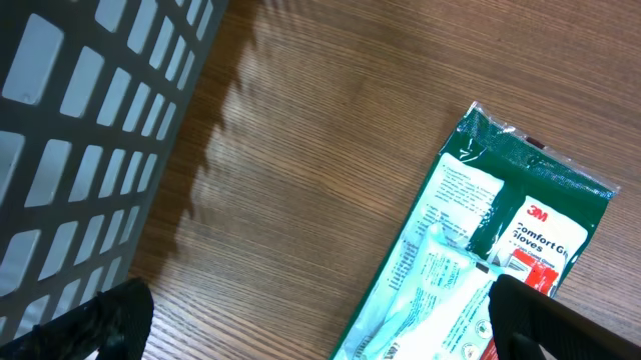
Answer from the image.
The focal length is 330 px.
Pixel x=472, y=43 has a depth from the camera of 270 millimetres.
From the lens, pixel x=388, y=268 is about 257 millimetres away.
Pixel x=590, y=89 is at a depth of 270 millimetres.
